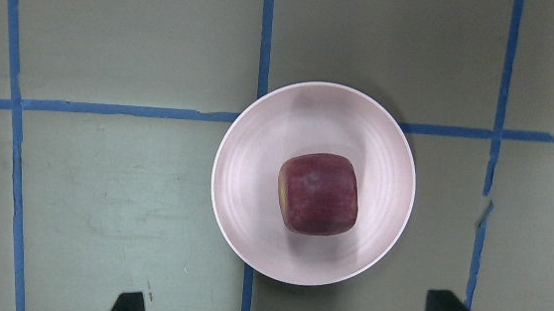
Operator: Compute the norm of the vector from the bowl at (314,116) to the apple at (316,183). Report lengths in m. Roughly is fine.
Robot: Approx. 0.09 meters.
